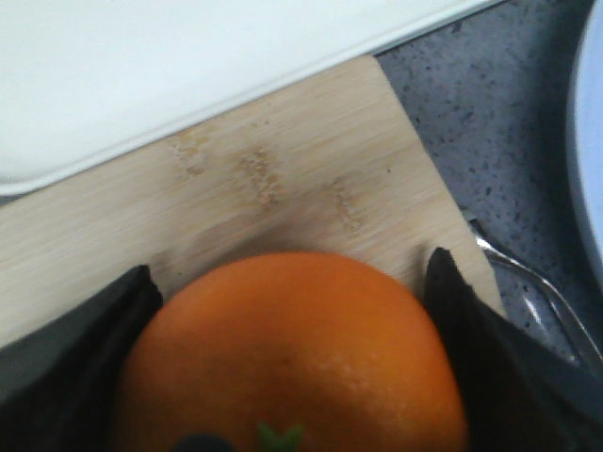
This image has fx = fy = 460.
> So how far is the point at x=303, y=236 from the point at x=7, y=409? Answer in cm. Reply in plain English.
8.7 centimetres
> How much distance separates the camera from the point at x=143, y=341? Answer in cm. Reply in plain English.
Estimated at 9.2 centimetres.
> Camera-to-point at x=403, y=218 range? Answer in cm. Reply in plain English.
14.0 centimetres, roughly.
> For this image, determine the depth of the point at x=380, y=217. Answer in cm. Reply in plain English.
Looks like 13.9 centimetres.
